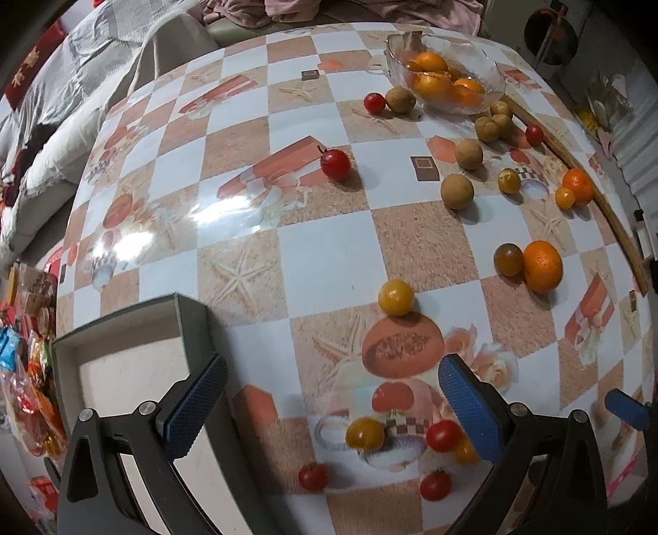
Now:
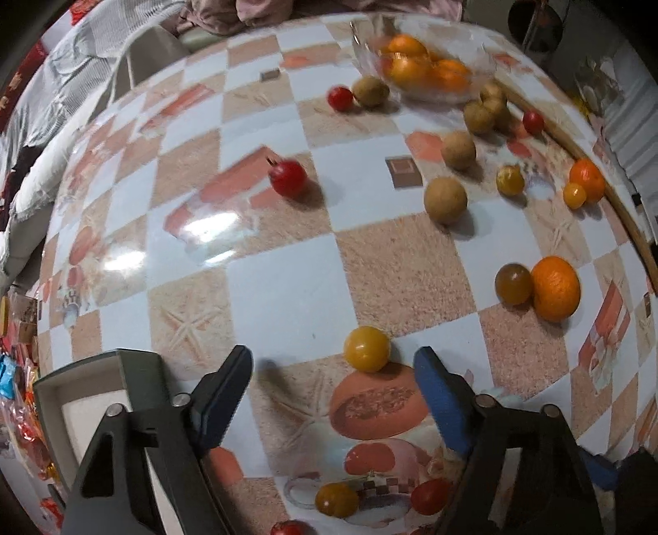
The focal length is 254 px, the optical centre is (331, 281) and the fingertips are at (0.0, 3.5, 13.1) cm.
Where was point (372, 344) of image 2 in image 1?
[402, 292]
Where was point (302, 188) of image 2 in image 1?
[347, 173]
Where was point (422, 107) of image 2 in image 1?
[441, 116]
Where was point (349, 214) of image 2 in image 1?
[382, 196]
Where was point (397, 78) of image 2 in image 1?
[422, 91]
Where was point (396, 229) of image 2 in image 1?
[418, 211]
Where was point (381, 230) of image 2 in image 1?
[407, 211]
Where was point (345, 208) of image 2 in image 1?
[379, 192]
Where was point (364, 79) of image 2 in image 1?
[396, 90]
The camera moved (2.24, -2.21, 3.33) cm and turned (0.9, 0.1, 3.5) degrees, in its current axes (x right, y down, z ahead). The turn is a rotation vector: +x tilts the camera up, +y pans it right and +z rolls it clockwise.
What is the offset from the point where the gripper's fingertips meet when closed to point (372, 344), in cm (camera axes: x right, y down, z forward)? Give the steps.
Match in image 1: (402, 292)
Lens distortion: small
With the camera's turn undone = (402, 292) rotated by (-0.9, -0.1, -3.5) degrees = (402, 292)
Shift in y = 292 − 344 = -52 px
Pixels from centre = 292 − 281 = 11 px
Depth = (focal length × move down − pixels from centre × move ahead) / shift = (254 × (-2.21) − 11 × 3.33) / (-52) = (-561.34 − 36.63) / (-52) = -597.97 / (-52) = 11.5 cm
Right of the camera ≈ 1.9 cm
Down from the camera ≈ 3.0 cm
From the fingertips = (right, down, depth) − fingertips = (1.9, 3.0, 11.5) − (0.0, 3.5, 13.1) = (1.9, -0.5, -1.6) cm
Would closing now pinch that exact spot? yes
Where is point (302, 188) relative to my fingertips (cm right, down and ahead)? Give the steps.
Match in image 1: (347, 173)
Lens distortion: small
With the camera's turn undone = (347, 173) rotated by (-0.9, -0.1, -3.5) degrees = (340, 177)
Shift in x = 340 − 302 = 38 px
Pixels from centre = 340 − 331 = 9 px
Depth = (focal length × move right − pixels from centre × move ahead) / shift = (254 × 2.24 − 9 × 3.33) / 38 = (568.96 − 29.97) / 38 = 538.99 / 38 = 14.2 cm
Right of the camera ≈ -1.7 cm
Down from the camera ≈ -5.4 cm
From the fingertips = (right, down, depth) − fingertips = (-1.7, -5.4, 14.2) − (0.0, 3.5, 13.1) = (-1.7, -8.9, 1.1) cm
Would closing now pinch that exact spot? no
